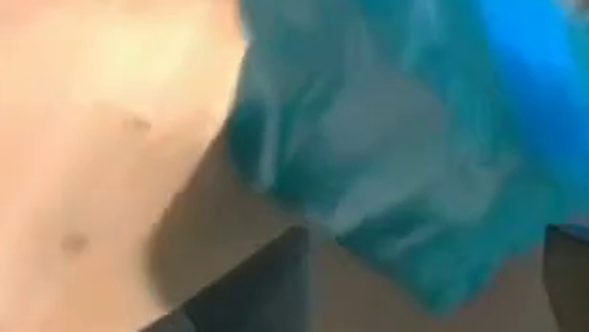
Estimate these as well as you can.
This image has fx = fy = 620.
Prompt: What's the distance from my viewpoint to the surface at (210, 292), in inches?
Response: 3.3 inches

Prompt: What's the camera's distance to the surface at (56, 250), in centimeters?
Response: 40.5 centimeters

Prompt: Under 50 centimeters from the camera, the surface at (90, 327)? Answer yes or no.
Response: yes

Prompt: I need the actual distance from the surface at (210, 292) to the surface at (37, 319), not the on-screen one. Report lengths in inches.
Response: 13.5 inches

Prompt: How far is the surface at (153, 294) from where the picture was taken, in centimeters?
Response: 42.2 centimeters

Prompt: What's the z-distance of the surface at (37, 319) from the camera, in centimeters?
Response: 38.8 centimeters

